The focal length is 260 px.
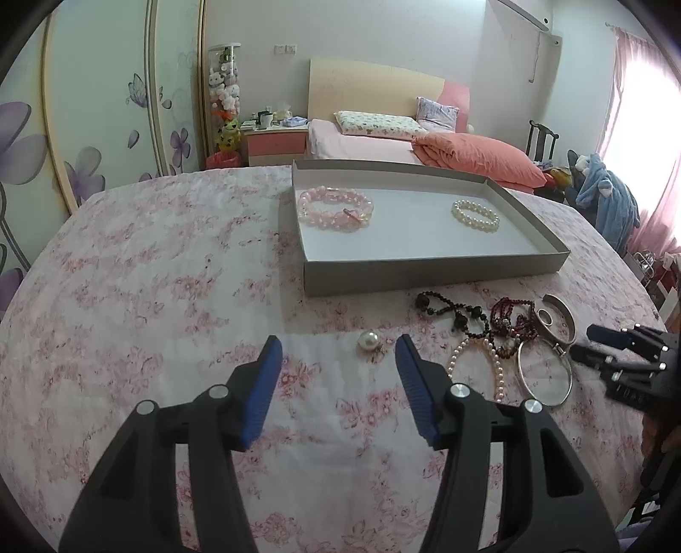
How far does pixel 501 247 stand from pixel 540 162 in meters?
2.602

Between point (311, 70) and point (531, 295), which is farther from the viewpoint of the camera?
point (311, 70)

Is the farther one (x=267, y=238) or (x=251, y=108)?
(x=251, y=108)

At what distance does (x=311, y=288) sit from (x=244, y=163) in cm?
200.5

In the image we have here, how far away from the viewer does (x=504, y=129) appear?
2.095m

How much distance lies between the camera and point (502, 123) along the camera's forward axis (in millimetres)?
2047

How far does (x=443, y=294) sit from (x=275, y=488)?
0.189m

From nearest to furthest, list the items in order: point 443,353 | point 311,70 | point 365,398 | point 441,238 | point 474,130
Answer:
point 365,398 < point 443,353 < point 441,238 < point 311,70 < point 474,130

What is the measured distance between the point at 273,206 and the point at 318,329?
6.75 inches

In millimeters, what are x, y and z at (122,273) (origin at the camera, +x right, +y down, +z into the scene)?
(-211, -4, 190)

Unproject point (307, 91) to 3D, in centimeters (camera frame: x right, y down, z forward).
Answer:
(-26.1, -150.8, 171.5)

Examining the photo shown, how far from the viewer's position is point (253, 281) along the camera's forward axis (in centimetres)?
20.2

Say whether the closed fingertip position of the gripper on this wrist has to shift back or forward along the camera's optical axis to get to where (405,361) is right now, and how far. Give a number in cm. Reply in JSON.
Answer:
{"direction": "back", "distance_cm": 2.9}

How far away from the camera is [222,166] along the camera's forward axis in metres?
1.615

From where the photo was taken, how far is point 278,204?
290 millimetres

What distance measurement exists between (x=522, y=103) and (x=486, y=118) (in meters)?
0.611

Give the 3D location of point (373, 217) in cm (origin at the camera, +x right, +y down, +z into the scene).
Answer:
(3.7, -6.7, 28.4)

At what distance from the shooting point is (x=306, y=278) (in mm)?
180

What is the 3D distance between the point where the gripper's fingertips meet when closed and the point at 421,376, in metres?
0.054

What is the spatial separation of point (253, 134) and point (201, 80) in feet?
2.321

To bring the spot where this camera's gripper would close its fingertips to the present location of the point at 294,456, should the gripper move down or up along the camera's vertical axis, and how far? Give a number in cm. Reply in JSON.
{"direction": "down", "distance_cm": 6.0}

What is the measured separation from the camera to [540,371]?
0.156 meters

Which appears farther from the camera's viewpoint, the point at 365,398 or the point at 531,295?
the point at 531,295

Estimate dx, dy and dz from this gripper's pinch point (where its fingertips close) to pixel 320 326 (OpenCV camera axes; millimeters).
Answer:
(-13, -1, 47)

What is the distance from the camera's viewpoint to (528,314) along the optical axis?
0.198 m

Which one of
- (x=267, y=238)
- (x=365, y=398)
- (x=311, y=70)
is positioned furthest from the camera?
(x=311, y=70)

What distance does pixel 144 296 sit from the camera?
176mm
